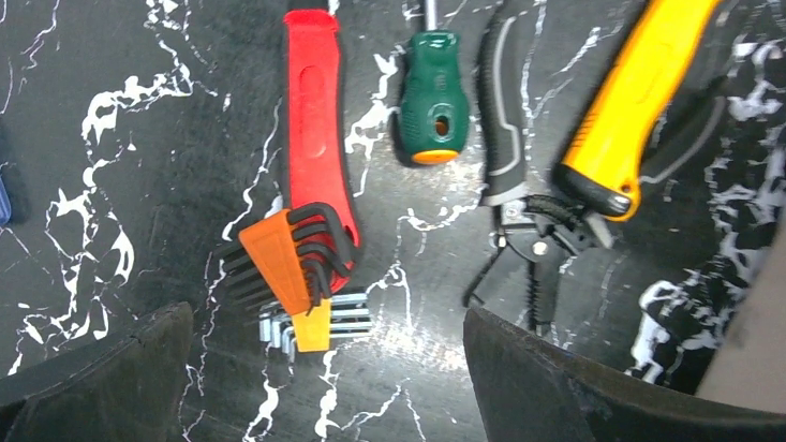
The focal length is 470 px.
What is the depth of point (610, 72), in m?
0.234
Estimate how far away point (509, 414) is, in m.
0.112
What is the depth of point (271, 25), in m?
0.236
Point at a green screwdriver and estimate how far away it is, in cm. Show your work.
Location: (433, 102)
Edges: (405, 82), (460, 82)
Size in pixels = 460 − 405 = 55 px
Real size ≈ 2.5 cm
Depth = focal length × real size / size in pixels = 470 × 2.5 / 55 = 21.4 cm
